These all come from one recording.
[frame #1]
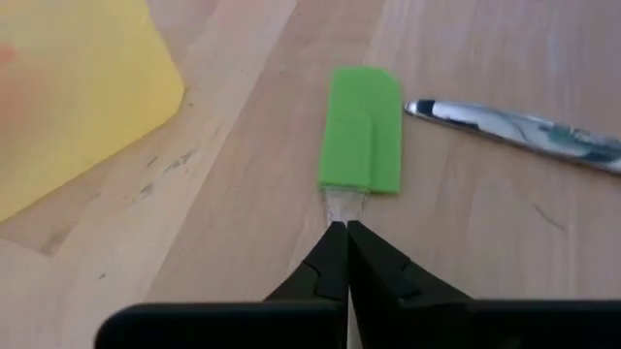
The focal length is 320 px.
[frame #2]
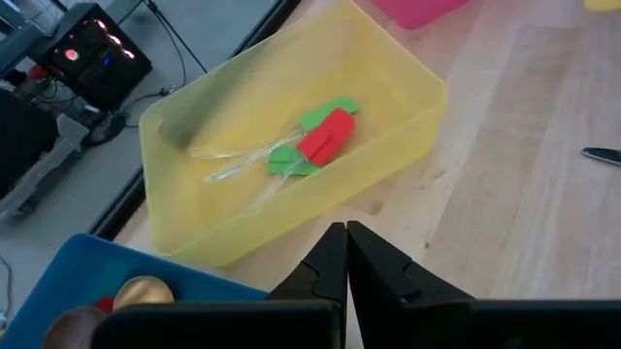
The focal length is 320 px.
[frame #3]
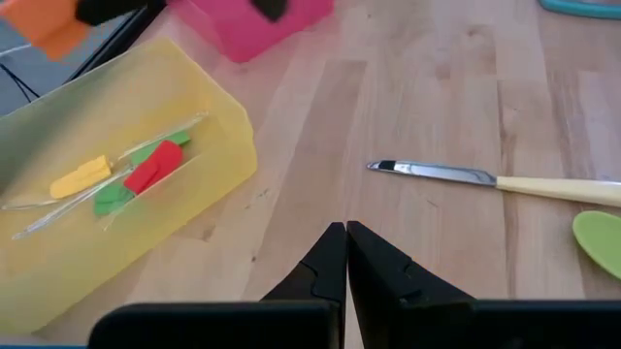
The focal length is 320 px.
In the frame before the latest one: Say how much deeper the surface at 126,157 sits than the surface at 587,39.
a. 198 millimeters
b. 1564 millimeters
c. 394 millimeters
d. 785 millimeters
b.
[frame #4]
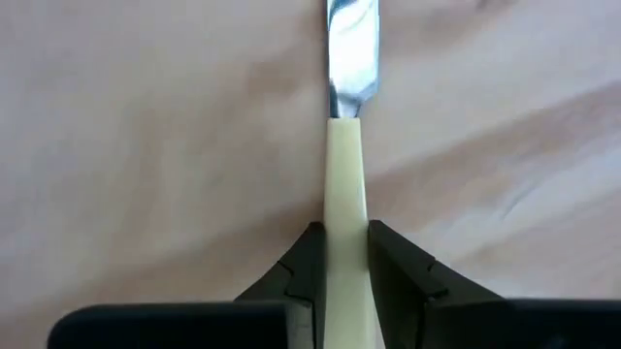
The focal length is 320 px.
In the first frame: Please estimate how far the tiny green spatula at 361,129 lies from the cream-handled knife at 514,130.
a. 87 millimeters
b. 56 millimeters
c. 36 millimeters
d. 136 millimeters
b.
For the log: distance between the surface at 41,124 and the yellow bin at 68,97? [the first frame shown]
15 millimeters
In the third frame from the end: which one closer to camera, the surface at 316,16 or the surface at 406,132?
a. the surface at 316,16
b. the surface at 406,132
b.
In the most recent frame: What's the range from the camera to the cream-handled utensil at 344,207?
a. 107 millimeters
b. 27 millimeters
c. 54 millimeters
a.
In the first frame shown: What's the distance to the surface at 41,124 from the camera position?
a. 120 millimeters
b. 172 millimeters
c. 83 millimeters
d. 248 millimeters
a.
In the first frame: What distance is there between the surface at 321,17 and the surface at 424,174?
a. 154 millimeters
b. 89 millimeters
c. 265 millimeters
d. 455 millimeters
b.
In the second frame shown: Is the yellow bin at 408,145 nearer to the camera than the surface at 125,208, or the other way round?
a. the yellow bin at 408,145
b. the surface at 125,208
a.
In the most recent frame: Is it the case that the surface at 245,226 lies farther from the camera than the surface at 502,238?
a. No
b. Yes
a.
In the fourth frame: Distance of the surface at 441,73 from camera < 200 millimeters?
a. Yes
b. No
a.
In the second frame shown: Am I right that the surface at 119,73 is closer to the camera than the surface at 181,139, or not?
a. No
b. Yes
a.
